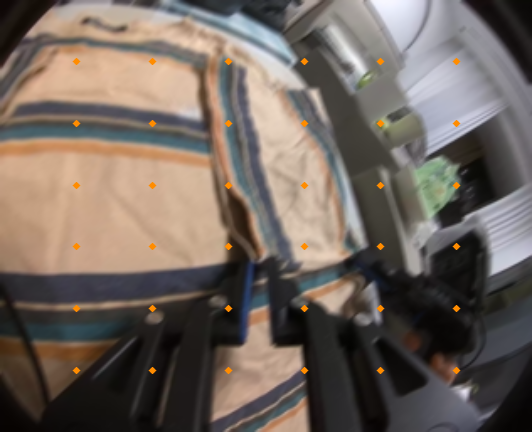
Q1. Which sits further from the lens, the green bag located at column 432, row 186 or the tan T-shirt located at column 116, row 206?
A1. green bag

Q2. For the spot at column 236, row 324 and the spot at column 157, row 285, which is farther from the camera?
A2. spot at column 157, row 285

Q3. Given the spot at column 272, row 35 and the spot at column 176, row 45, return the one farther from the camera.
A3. spot at column 272, row 35

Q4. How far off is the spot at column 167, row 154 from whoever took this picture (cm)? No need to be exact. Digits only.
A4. 12

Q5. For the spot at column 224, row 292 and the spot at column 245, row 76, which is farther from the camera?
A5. spot at column 245, row 76

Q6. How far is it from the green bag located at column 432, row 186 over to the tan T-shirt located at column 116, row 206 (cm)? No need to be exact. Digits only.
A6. 41

